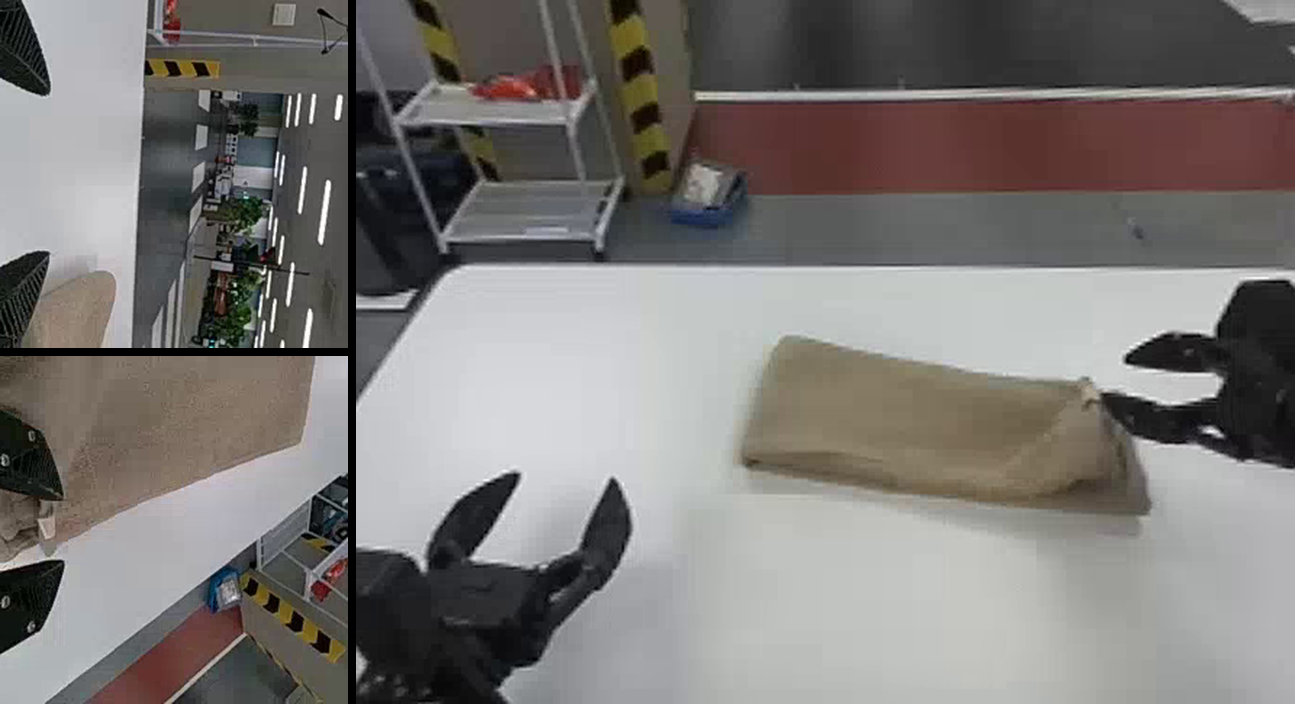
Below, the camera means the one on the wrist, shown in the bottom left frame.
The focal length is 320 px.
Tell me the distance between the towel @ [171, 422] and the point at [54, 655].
12.4 inches.
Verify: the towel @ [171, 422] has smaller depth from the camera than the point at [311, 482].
Yep.
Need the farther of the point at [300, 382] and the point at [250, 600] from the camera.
The point at [250, 600].
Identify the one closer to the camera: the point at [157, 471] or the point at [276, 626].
The point at [157, 471].
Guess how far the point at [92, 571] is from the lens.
14.5 inches.
